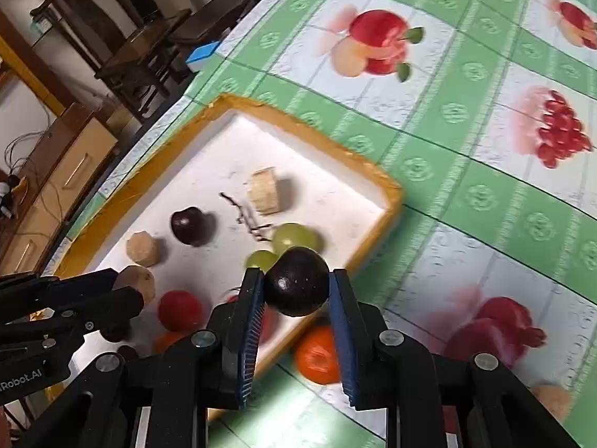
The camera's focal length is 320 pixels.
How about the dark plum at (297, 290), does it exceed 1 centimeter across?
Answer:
yes
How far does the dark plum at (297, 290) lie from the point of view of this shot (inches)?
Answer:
around 4.5 inches
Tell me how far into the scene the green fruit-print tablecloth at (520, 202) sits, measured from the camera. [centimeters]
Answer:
around 18.3 centimeters
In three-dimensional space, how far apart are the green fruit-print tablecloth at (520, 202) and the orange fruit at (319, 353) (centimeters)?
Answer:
around 16.6 centimeters
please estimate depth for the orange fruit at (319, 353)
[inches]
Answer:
around 6.1 inches
